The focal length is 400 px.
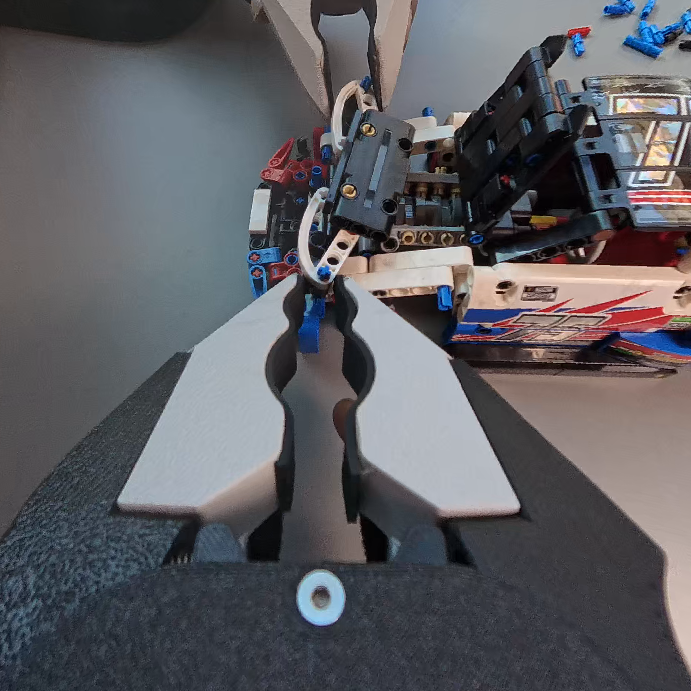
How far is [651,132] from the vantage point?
14.3 centimetres

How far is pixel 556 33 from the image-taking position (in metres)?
0.273

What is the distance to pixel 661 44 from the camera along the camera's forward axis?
271 mm

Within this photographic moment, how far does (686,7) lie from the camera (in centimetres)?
28.8

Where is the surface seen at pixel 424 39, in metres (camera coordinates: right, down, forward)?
(0.054, -0.213, 0.266)

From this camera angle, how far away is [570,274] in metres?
0.147

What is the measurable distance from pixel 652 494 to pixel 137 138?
308mm

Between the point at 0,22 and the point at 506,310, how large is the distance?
38.5 centimetres

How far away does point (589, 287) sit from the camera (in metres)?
0.148

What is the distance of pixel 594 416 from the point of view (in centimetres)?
17.9

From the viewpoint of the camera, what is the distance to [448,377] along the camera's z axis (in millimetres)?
91

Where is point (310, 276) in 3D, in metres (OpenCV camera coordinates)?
(-0.013, -0.025, 0.142)

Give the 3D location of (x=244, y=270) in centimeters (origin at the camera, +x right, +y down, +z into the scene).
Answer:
(-5.1, -3.9, 19.6)

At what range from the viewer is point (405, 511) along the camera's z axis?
0.071m

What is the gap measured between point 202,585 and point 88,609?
0.044 feet
